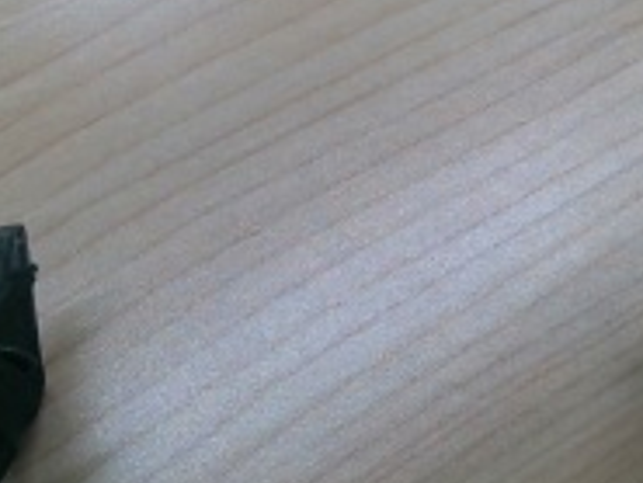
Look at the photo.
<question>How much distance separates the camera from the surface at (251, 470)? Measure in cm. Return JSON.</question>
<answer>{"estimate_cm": 9.4}</answer>
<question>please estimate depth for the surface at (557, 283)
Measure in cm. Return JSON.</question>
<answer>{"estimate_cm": 10.7}</answer>
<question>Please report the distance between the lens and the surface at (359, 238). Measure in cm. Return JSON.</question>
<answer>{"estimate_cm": 10.9}</answer>
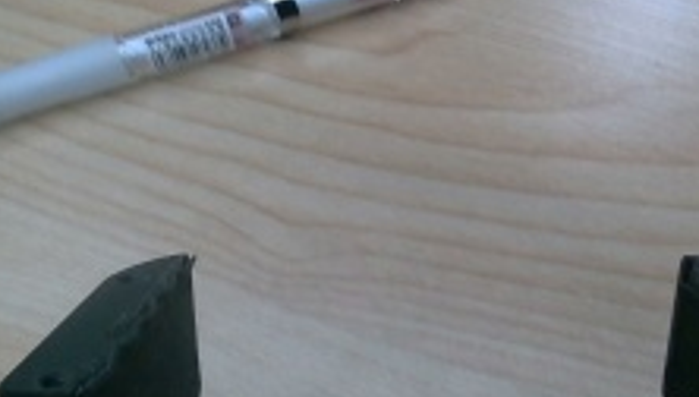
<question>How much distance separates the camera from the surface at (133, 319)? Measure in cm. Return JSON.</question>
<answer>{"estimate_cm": 7.7}</answer>
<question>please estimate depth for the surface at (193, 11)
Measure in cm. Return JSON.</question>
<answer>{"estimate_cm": 18.7}</answer>
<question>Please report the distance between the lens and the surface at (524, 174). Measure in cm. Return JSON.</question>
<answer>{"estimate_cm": 15.1}</answer>
